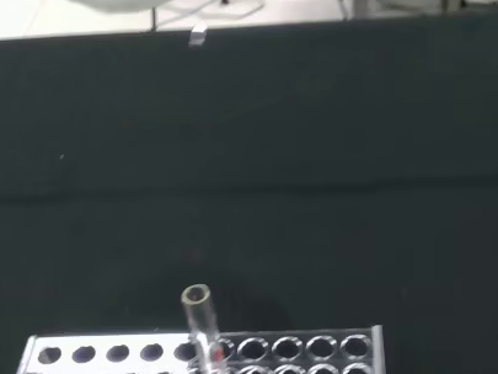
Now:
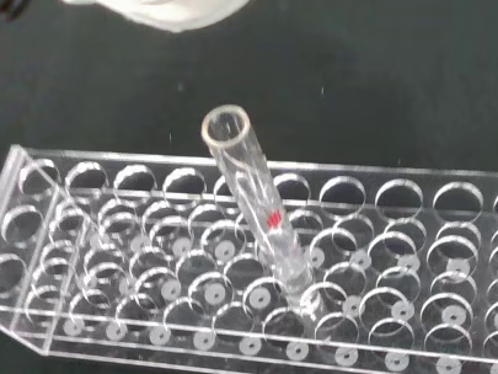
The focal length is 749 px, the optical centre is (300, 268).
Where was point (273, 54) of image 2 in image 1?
[193, 282]
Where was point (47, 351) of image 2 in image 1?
out of view
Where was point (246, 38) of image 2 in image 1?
[173, 273]
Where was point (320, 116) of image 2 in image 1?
[228, 317]
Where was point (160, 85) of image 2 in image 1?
[114, 304]
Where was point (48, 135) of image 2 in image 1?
hidden
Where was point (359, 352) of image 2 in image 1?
out of view
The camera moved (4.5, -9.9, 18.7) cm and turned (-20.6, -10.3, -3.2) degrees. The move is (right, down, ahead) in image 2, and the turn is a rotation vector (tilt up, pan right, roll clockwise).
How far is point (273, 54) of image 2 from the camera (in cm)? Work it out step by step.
Same point in image 1: (193, 282)
Lens distortion: small
Corrected for the turn = (193, 282) rotated by (20.6, 10.3, 3.2) degrees = (335, 0)
Parallax in x = 335 - 273 = 62 px
Pixels from centre = 335 - 300 = 35 px
Depth = (focal length × move right - pixels from centre × move ahead) / parallax = (749 × 4.5 - 35 × 18.7) / 62 = (3370.5 - 654.5) / 62 = 2716 / 62 = 43.8 cm
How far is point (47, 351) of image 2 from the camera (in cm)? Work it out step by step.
Same point in image 1: out of view, so can't triangulate
Estimated depth ≈ 38.4 cm
